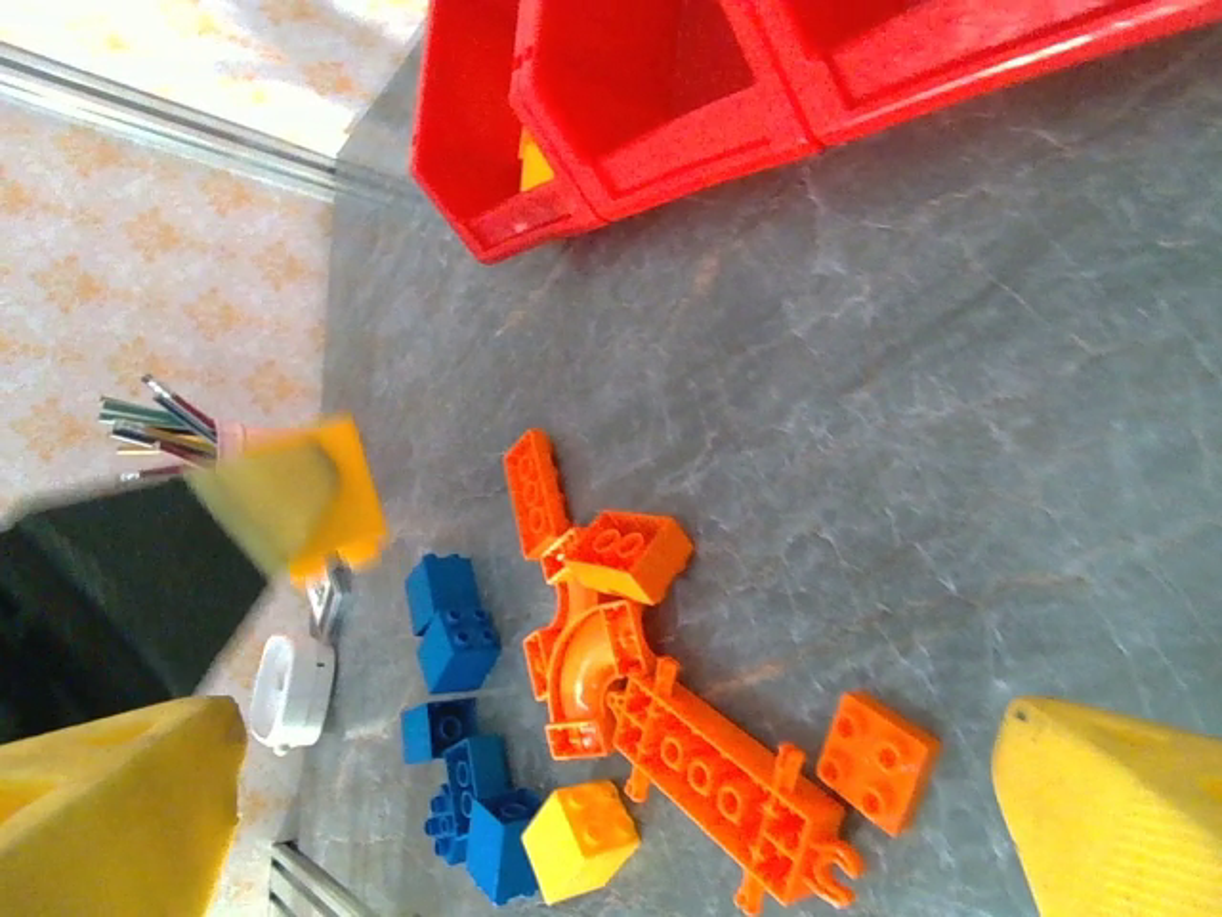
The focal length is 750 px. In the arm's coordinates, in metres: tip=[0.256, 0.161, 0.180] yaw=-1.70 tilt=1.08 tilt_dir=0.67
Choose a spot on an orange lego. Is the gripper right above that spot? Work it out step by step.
Orange lego: pixel (875, 763)
Going straight down, the gripper lands at: (1130, 669)
Offset right in the image ≈ -0.070 m
Offset up in the image ≈ -0.031 m
Image right, in the arm's axes = (cos(yaw), sin(yaw)) = (cos(-1.70), sin(-1.70)) = (-0.129, -0.992)
Image up, in the arm's axes = (-sin(yaw), cos(yaw)) = (0.992, -0.129)
Move = offset right · image right + offset up · image up = -0.070 · (-0.129, -0.992) + (-0.031) · (0.992, -0.129) = (-0.022, 0.073) m
Target = tip + move = (0.256, 0.161) + (-0.022, 0.073) = (0.234, 0.234) m
Length of the move = √((-0.022)² + 0.073²) = 0.076 m
Lined up (within 0.02 m)? 0.076 ≥ 0.02, so no
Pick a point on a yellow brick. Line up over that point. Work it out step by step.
Yellow brick: pixel (579, 839)
Going straight down, the gripper lands at: (1130, 669)
Offset right in the image ≈ -0.202 m
Offset up in the image ≈ -0.079 m
Image right, in the arm's axes = (cos(yaw), sin(yaw)) = (cos(-1.70), sin(-1.70)) = (-0.129, -0.992)
Image up, in the arm's axes = (-sin(yaw), cos(yaw)) = (0.992, -0.129)
Move = offset right · image right + offset up · image up = -0.202 · (-0.129, -0.992) + (-0.079) · (0.992, -0.129) = (-0.052, 0.211) m
Target = tip + move = (0.256, 0.161) + (-0.052, 0.211) = (0.204, 0.372) m
Length of the move = √((-0.052)² + 0.211²) = 0.217 m
Already lined up (within 0.02 m)? 0.217 ≥ 0.02, so no
